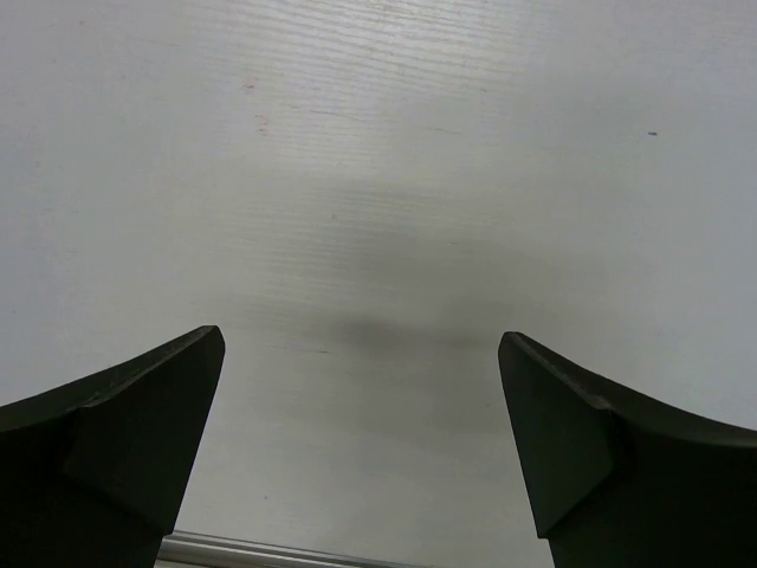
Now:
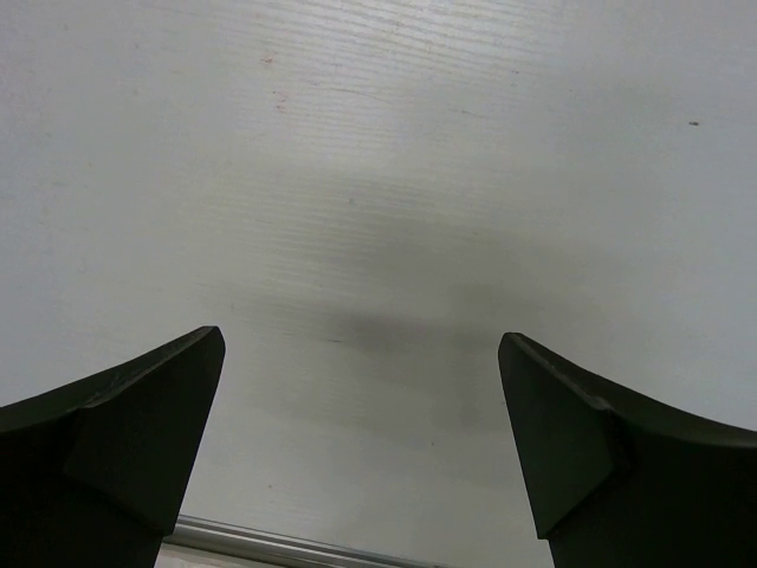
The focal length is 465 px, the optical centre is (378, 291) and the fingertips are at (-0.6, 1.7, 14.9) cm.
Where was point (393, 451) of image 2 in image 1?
[388, 455]
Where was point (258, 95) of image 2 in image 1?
[241, 119]
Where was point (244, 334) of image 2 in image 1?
[239, 346]
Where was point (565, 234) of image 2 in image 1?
[543, 241]
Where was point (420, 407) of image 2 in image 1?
[415, 410]
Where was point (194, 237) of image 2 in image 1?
[185, 254]
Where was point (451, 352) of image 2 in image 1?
[444, 355]
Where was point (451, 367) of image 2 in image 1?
[444, 370]
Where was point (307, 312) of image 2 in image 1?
[302, 322]
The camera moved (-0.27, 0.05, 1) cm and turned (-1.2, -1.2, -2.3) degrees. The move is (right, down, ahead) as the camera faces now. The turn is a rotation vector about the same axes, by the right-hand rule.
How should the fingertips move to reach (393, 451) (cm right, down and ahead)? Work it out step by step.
Same point in image 1: (388, 455)
Lens distortion: small
With the camera's turn undone = (388, 455) rotated by (1.2, 1.2, 2.3) degrees = (391, 445)
Parallax in y = 445 - 451 = -6 px, too small to triangulate
Estimated depth: about 28.8 cm
Right of the camera = (x - centre x) * depth / focal length = (393 - 378) * 28.8 / 465 = 0.9 cm
Down from the camera = (y - centre y) * depth / focal length = (451 - 291) * 28.8 / 465 = 9.9 cm
From the fingertips = (right, down, depth) - fingertips = (0.9, 9.9, 28.8) - (-0.6, 1.7, 14.9) = (1.5, 8.2, 13.9) cm
Is that point where the fingertips would close? no
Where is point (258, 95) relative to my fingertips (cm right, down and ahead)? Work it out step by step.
Same point in image 1: (241, 119)
Lens distortion: small
With the camera's turn undone = (241, 119) rotated by (1.2, 1.2, 2.3) degrees = (258, 104)
Parallax in y = 104 - 95 = 9 px, too small to triangulate
Estimated depth: about 22.5 cm
Right of the camera = (x - centre x) * depth / focal length = (258 - 378) * 22.5 / 465 = -5.8 cm
Down from the camera = (y - centre y) * depth / focal length = (95 - 291) * 22.5 / 465 = -9.5 cm
From the fingertips = (right, down, depth) - fingertips = (-5.8, -9.5, 22.5) - (-0.6, 1.7, 14.9) = (-5.2, -11.2, 7.6) cm
Is that point where the fingertips would close? no
